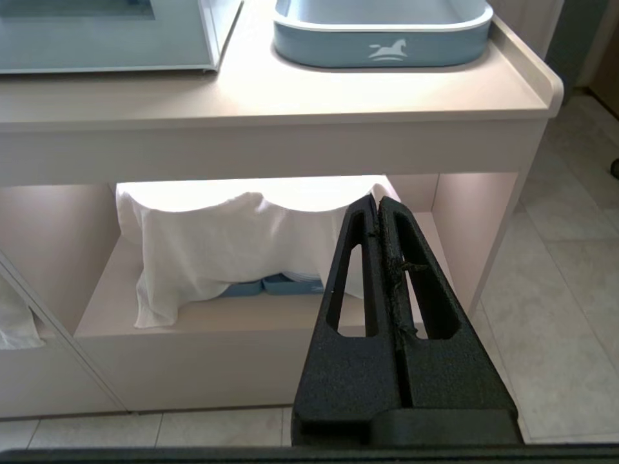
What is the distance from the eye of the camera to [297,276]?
2.946 feet

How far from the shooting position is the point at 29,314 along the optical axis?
2.957 feet

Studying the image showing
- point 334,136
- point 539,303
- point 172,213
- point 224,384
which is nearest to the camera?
point 334,136

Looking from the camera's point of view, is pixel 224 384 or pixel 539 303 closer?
pixel 224 384

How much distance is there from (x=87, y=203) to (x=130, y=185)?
0.199 metres

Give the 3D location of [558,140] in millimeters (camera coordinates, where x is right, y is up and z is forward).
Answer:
(1173, 432, 1896)

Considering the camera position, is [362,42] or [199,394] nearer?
[362,42]

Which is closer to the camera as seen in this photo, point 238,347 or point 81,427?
point 238,347

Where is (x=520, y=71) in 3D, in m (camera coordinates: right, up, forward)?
(0.297, 0.228, 0.571)

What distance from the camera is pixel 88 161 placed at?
573mm

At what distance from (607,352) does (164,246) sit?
1.293 m

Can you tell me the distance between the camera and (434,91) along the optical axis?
1.799 feet

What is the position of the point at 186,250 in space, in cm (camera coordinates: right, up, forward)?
(-23.6, -3.5, 83.3)

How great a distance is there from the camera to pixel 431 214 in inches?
42.96

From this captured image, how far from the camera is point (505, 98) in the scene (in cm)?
52.7

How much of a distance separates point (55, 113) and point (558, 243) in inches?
61.89

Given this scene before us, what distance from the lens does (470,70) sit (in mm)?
591

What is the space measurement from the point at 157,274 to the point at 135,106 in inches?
16.21

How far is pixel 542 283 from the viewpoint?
1380 millimetres

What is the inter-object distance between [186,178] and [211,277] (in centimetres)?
32.1

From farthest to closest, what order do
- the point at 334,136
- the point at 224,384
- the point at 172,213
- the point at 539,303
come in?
the point at 539,303
the point at 224,384
the point at 172,213
the point at 334,136

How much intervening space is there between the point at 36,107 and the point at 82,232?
1.447ft

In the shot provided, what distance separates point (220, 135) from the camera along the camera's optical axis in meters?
0.543
